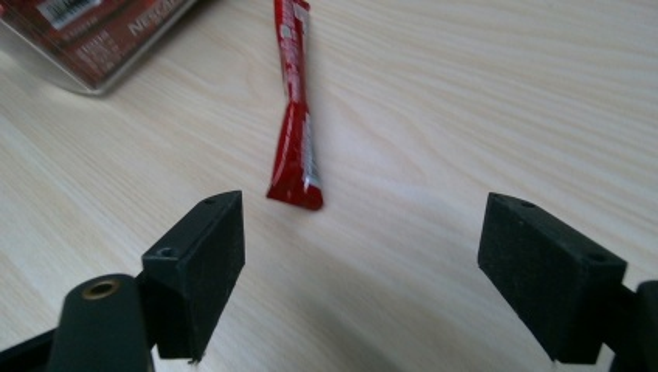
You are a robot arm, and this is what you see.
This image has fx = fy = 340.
The lone sachet stick at pixel (295,117) appears at a camera distance of 5.7 in.
Of pixel (542,253) and pixel (505,41), the one with the larger depth is pixel (505,41).
In camera coordinates, pixel (56,53) has a depth of 6.4 in.
Between pixel (533,180) and pixel (404,301), the one more in the foreground is pixel (404,301).
Of pixel (427,295) and pixel (138,169), the more remote from the camera is pixel (138,169).
The real-world distance between pixel (505,41) and the lone sachet stick at pixel (295,117) is approximately 5.3 in.
